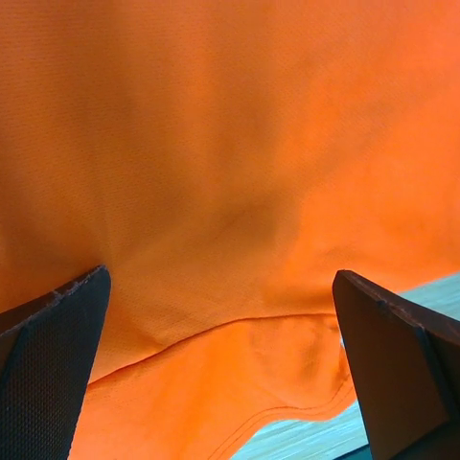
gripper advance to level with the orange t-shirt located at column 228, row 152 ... 39 millimetres
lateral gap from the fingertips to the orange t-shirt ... 2 millimetres to the right
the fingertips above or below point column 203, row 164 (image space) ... below
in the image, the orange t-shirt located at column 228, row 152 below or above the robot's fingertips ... above
